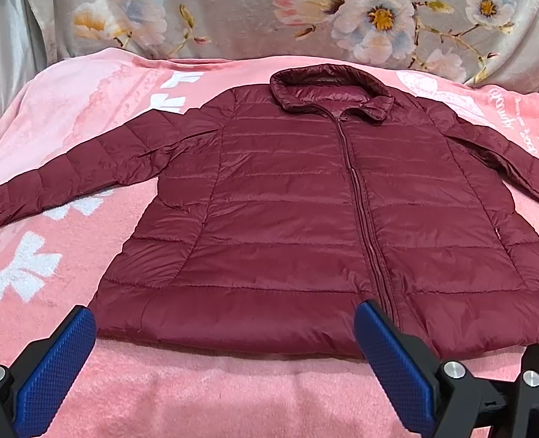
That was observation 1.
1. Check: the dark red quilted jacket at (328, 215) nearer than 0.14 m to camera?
no
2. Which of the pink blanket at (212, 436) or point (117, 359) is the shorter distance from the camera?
the pink blanket at (212, 436)
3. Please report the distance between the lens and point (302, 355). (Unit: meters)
0.243 m
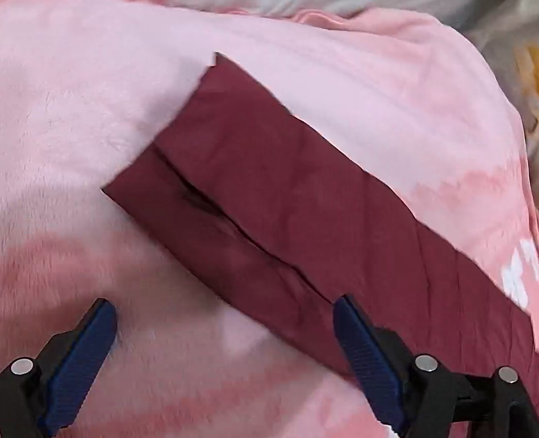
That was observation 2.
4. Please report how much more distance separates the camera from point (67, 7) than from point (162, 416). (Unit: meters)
0.052 m
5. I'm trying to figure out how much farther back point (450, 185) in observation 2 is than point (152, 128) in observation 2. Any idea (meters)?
0.170 m
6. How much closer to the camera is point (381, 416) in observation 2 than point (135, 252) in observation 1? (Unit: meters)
0.224 m
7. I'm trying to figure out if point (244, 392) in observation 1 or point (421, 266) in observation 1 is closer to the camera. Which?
point (244, 392) in observation 1
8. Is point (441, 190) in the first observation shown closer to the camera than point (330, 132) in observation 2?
no
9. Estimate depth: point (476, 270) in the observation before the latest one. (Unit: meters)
0.269 m
